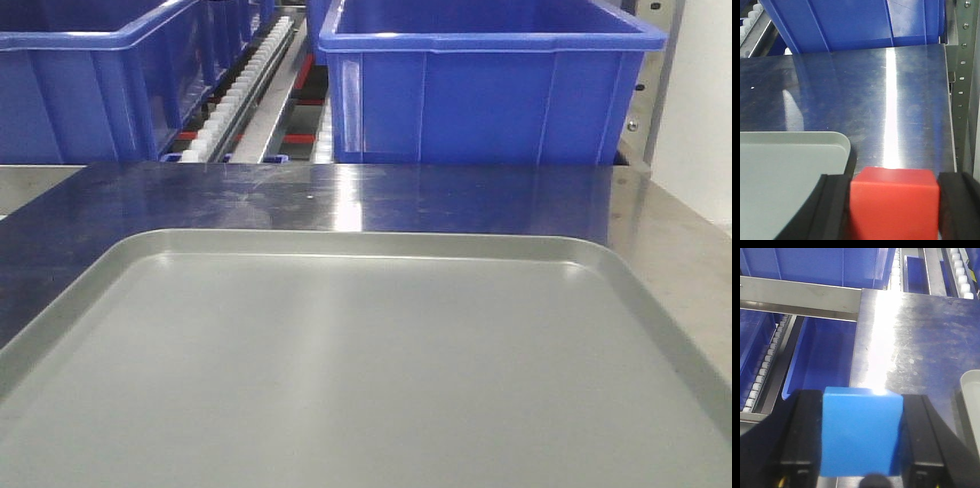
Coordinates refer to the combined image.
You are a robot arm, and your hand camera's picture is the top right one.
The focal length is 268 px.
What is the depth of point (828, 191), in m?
0.10
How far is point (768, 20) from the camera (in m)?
0.68
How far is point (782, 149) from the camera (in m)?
0.36
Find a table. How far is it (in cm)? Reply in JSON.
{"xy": [883, 90], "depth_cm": 42.8}
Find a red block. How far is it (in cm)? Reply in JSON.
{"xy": [894, 214], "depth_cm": 9.9}
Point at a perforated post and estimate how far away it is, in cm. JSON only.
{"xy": [964, 78], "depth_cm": 72.0}
